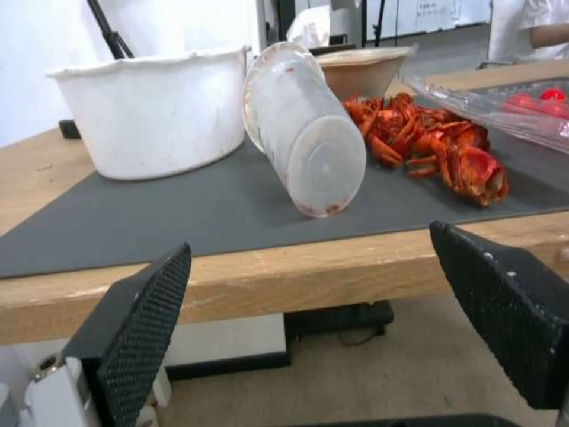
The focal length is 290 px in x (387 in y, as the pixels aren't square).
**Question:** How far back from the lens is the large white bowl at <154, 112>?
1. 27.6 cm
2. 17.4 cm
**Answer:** 1.

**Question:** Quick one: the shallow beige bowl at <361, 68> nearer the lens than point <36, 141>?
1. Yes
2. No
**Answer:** 1.

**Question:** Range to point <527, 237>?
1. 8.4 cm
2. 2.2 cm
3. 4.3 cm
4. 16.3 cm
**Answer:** 4.

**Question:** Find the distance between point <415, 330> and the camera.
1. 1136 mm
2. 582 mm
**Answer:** 1.

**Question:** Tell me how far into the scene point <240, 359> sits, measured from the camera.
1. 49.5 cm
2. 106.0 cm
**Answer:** 2.

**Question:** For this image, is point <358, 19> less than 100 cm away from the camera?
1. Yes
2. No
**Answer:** 2.

